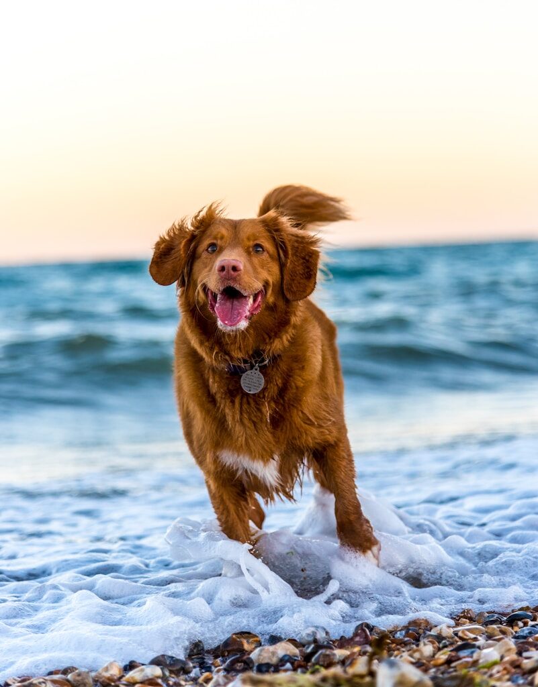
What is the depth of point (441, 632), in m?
3.47
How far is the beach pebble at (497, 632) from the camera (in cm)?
347.5
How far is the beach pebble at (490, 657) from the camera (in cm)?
297.7
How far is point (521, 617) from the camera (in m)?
3.65
